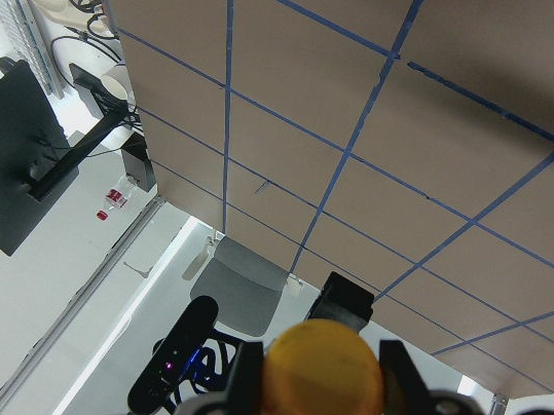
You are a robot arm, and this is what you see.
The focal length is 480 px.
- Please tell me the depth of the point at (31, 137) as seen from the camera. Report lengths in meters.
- 1.176 m.
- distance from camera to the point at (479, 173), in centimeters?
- 69.1 cm.
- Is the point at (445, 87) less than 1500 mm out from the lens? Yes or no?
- Yes.
